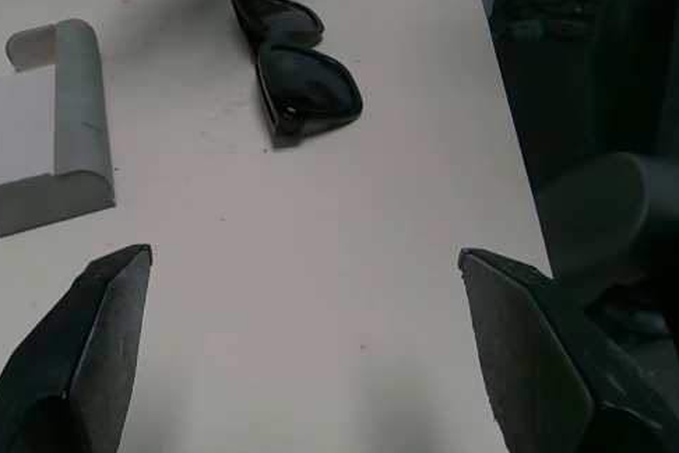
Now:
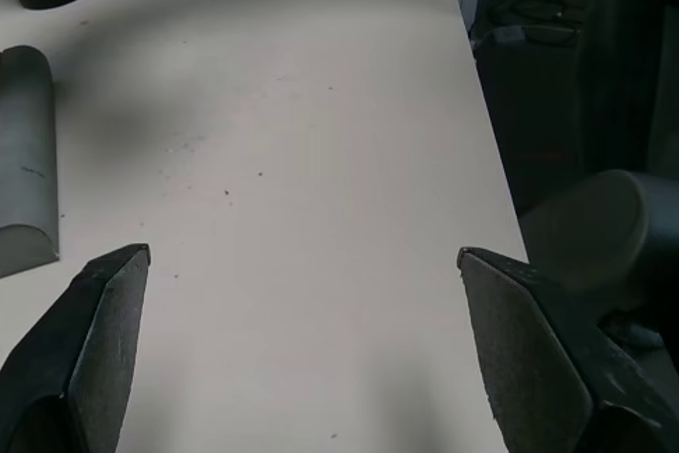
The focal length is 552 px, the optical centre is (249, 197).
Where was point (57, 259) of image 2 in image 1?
[114, 205]
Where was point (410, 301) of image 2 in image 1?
[428, 242]
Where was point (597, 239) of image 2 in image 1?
[600, 213]
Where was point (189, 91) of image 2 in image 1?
[227, 63]
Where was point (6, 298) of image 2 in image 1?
[69, 236]
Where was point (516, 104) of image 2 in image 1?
[530, 97]
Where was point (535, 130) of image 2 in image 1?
[548, 124]
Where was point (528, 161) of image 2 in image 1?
[540, 154]
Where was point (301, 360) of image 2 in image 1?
[332, 288]
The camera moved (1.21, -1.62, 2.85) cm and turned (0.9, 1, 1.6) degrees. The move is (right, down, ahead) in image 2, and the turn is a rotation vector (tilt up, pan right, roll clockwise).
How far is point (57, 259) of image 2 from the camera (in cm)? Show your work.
In image 1: (114, 205)
Lens distortion: small
Corrected for the turn = (114, 205) rotated by (-0.9, -1, -1.6) degrees = (104, 218)
Disparity in x = 104 − 57 = 47 px
Pixels from centre = 104 − 249 = -145 px
Depth = (focal length × move right − pixels from centre × move ahead) / disparity = (552 × 1.21 − (-145) × 2.85) / 47 = (667.92 − (-413.25)) / 47 = 1081.17 / 47 = 23.0 cm
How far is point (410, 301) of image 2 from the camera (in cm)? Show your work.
In image 1: (428, 242)
Lens distortion: small
Corrected for the turn = (428, 242) rotated by (-0.9, -1, -1.6) degrees = (419, 246)
Disparity in y = 246 − 301 = -55 px
Pixels from centre = 246 − 197 = 49 px
Depth = (focal length × move down − pixels from centre × move ahead) / disparity = (552 × (-1.62) − 49 × 2.85) / (-55) = (-894.24 − 139.65) / (-55) = -1033.89 / (-55) = 18.8 cm
